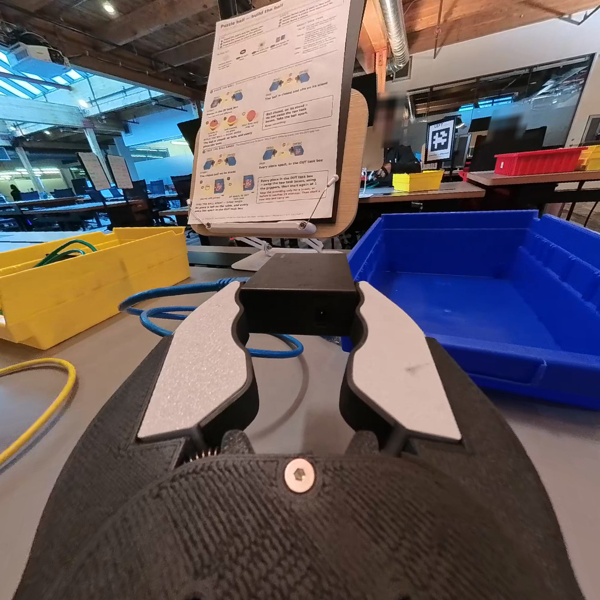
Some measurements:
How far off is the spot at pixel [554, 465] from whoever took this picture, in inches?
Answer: 6.2in
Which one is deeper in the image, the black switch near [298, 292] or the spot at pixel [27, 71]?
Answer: the spot at pixel [27, 71]
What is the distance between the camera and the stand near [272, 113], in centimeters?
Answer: 44.3cm
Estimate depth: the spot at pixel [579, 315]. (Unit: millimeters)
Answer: 227mm
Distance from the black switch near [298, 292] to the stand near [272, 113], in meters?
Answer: 0.466m
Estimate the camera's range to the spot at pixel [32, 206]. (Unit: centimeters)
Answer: 334.8cm
